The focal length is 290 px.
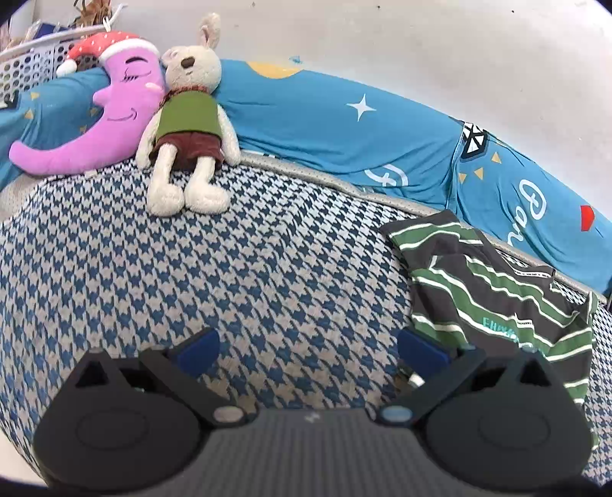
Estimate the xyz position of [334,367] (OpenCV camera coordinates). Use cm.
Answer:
(1.9, 8.9, 23.1)

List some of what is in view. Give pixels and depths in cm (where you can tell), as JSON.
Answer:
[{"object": "blue houndstooth bedspread", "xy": [230, 275], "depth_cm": 28.6}, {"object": "cream plush rabbit", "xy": [187, 119], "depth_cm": 36.3}, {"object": "pink moon pillow", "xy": [103, 119], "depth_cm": 33.7}, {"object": "white perforated basket", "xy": [34, 65]}]

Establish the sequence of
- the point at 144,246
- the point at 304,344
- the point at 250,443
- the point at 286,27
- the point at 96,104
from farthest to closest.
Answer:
the point at 286,27 > the point at 96,104 > the point at 144,246 > the point at 304,344 > the point at 250,443

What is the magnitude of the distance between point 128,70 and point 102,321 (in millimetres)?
457

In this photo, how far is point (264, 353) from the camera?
0.233 metres

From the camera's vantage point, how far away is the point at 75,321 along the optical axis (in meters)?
0.192

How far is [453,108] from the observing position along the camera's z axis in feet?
1.505

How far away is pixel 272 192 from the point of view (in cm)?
40.8

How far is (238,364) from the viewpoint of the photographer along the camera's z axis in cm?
21.5

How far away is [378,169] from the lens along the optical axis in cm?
46.0

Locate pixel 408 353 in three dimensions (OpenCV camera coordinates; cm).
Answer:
(4.6, 4.3, 12.6)

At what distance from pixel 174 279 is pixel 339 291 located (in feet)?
0.562

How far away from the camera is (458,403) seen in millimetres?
61

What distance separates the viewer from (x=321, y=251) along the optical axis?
340 millimetres

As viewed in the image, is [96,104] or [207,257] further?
[96,104]

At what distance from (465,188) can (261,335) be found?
0.418m

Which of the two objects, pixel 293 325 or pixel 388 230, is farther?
pixel 388 230

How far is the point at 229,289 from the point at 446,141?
414 millimetres
